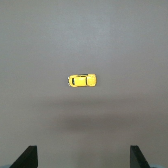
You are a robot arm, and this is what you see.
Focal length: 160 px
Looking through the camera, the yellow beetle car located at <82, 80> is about 0.59 metres away.
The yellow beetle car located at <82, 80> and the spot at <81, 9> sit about 0.26 metres from each other.
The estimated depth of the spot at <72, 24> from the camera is 0.59 metres.
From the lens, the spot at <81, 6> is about 0.58 metres away.
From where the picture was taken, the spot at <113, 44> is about 0.60 metres away.
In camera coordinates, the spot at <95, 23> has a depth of 0.59 metres.
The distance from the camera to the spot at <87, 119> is 0.65 metres.
